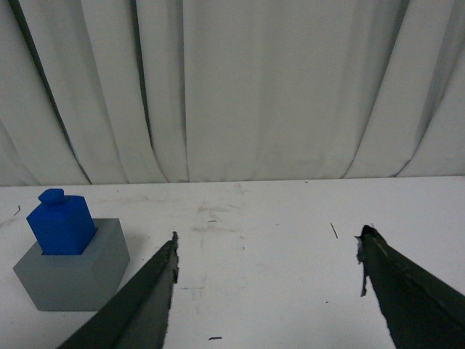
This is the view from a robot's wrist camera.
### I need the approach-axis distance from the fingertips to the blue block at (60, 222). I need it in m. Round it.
0.17 m.

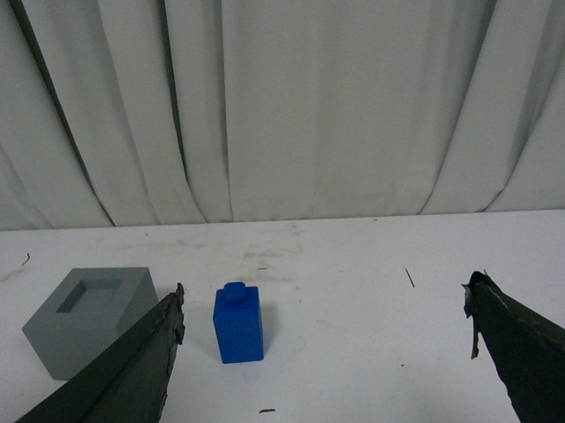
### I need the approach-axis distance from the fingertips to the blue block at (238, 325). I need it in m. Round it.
0.17 m.

